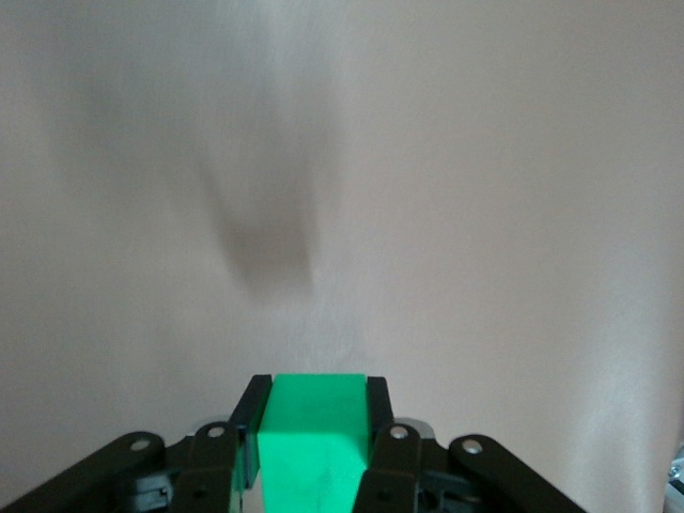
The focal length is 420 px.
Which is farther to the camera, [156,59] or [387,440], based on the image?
[156,59]

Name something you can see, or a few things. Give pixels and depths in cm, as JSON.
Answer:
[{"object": "green cube", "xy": [315, 441], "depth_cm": 11.9}]

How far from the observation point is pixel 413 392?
0.858 ft

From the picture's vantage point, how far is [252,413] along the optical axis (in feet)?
0.429

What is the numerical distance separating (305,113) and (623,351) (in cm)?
26.6

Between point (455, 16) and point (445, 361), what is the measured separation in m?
0.195

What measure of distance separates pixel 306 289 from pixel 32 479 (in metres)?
0.184

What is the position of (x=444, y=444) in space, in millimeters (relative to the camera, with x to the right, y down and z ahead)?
(65, 120, 271)

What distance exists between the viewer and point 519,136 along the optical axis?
234 millimetres

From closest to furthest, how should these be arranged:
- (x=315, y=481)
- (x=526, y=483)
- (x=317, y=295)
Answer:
1. (x=526, y=483)
2. (x=315, y=481)
3. (x=317, y=295)

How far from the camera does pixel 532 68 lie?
226 mm

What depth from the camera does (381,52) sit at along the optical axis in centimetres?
20.6

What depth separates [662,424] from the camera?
0.310m

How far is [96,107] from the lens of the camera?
194 mm

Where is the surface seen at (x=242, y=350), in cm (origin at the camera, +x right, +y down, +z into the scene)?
(-5.8, 5.0, 23.1)

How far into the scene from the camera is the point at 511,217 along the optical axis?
24.5 cm

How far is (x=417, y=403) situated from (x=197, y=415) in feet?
0.439

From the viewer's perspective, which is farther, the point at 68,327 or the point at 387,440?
the point at 68,327
